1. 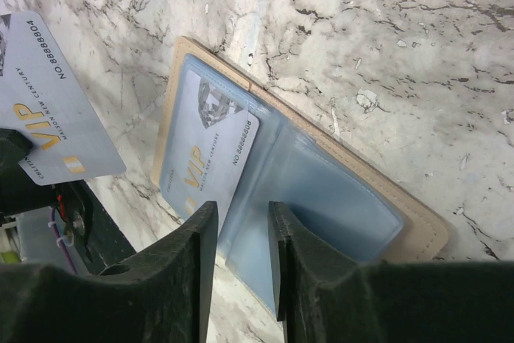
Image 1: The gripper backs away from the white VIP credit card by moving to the right.
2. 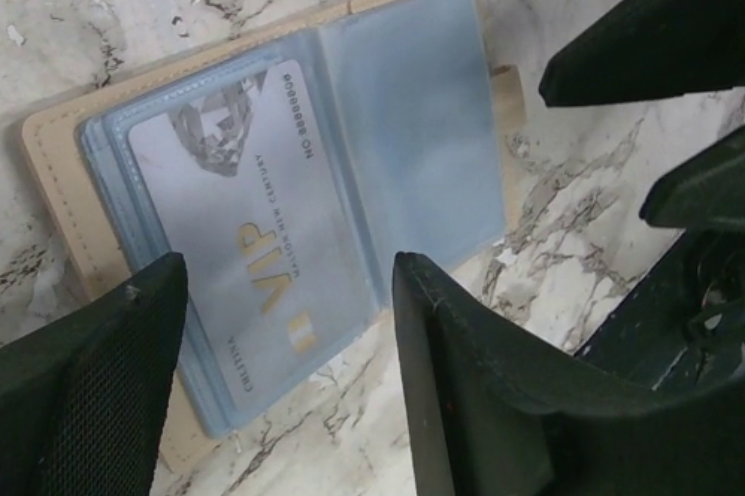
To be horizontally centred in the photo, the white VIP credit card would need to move right.
